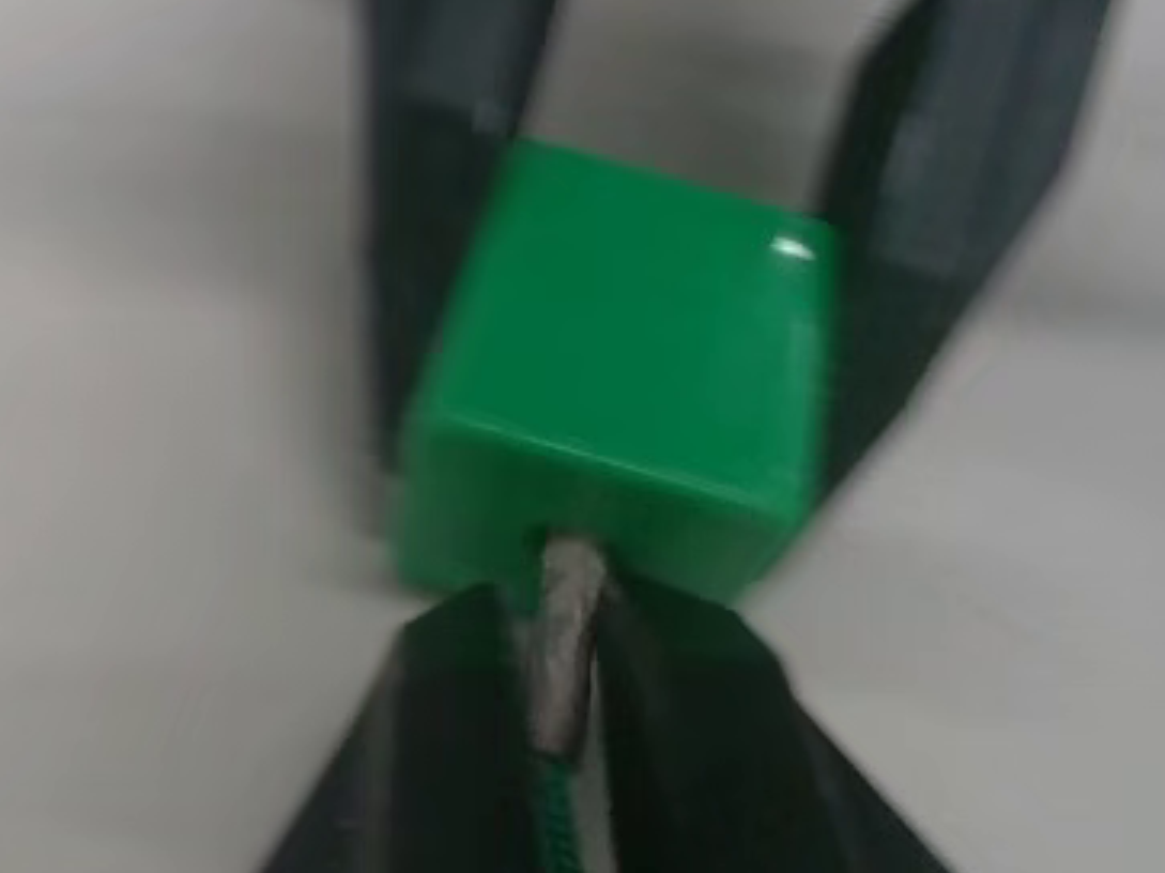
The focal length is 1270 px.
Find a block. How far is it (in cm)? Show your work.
Location: (624, 380)
Opposite edges: (432, 359), (823, 413)
Apparent size = sqrt((823 - 432)^2 + (413 - 359)^2) = 395 px
Real size ≈ 3.1 cm
Distance = focal length * real size / apparent size = 1270 * 3.1 / 395 = 10.0 cm
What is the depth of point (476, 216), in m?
0.10
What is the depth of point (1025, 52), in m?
0.10
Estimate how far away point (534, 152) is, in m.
0.11
